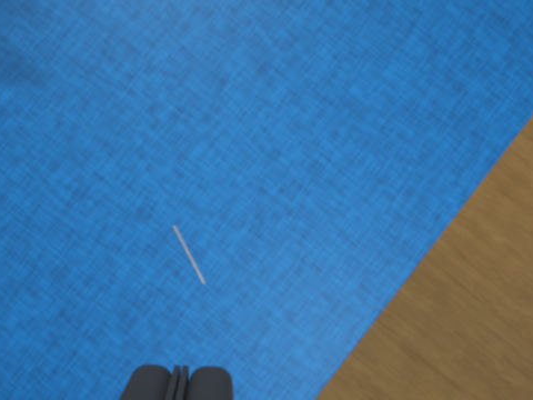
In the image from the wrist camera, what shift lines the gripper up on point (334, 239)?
right 4.9 in / up 0.5 in
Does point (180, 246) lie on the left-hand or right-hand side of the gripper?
left
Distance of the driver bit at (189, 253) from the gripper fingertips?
11.8 in
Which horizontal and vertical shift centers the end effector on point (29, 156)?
left 7.1 in / up 3.8 in
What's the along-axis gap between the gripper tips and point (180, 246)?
11.9 in
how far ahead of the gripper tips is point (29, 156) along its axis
12.1 in
